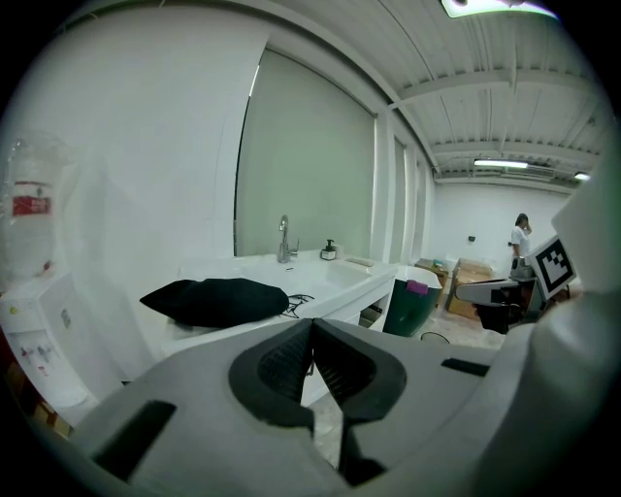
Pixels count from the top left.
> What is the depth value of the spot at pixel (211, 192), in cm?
58.2 centimetres
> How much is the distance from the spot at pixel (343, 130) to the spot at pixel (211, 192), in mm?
1345 millimetres
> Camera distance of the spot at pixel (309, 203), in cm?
109.5 centimetres
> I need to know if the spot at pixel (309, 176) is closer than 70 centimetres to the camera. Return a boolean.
false
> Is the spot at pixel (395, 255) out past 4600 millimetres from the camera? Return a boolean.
false
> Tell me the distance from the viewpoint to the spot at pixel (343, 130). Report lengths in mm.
1202 millimetres
